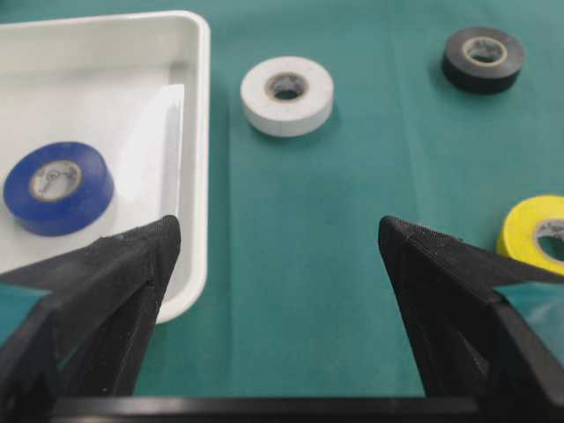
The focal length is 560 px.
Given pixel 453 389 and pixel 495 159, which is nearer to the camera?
pixel 453 389

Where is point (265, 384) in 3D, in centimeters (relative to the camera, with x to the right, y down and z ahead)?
(-0.4, 10.7, 33.8)

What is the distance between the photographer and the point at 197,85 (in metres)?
0.432

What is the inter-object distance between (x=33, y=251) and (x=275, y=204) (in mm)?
175

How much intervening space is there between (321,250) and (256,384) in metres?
0.102

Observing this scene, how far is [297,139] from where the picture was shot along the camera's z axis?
1.478ft

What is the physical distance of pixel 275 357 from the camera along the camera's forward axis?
34.8 cm

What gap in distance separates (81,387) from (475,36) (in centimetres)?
46.5

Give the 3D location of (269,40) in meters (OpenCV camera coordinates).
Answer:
(-0.004, -0.155, 0.523)

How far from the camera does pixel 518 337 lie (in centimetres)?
8.8

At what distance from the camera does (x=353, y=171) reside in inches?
16.90

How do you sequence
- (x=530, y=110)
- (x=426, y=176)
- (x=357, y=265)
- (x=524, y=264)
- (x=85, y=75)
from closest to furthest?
1. (x=524, y=264)
2. (x=357, y=265)
3. (x=426, y=176)
4. (x=530, y=110)
5. (x=85, y=75)

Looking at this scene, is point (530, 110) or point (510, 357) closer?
point (510, 357)

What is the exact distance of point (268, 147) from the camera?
0.448 m

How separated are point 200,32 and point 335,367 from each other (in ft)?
0.961

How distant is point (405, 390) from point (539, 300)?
0.843ft

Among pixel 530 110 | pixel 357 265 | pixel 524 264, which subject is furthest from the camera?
pixel 530 110

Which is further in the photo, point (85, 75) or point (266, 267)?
point (85, 75)

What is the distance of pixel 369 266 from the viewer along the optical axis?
15.01 inches

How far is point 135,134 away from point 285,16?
0.644 feet

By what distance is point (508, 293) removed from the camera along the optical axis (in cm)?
9.8

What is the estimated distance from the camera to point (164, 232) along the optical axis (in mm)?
151

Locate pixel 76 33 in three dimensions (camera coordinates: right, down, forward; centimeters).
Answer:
(-17.1, -15.1, 48.5)
